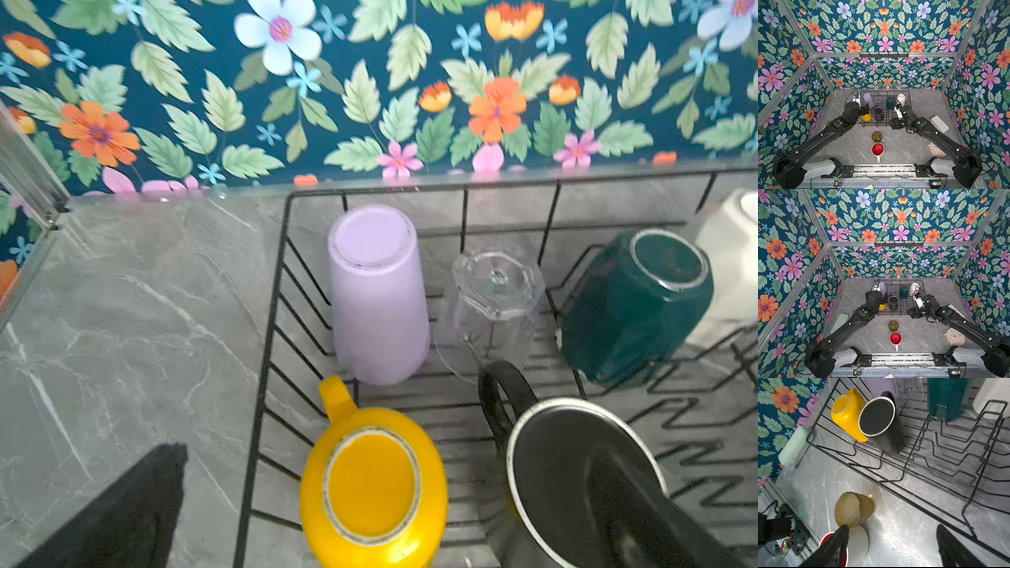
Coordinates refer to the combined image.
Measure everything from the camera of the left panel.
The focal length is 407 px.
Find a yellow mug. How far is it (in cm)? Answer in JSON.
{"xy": [372, 498], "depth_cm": 20.6}
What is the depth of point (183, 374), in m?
0.380
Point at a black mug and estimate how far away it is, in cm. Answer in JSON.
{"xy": [551, 467], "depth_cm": 21.4}
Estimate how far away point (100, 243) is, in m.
0.487
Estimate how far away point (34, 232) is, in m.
0.552
